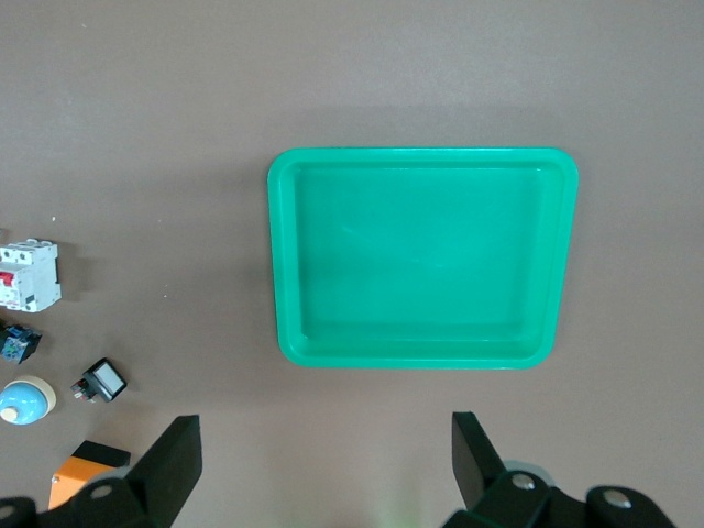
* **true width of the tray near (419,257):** 327 mm.
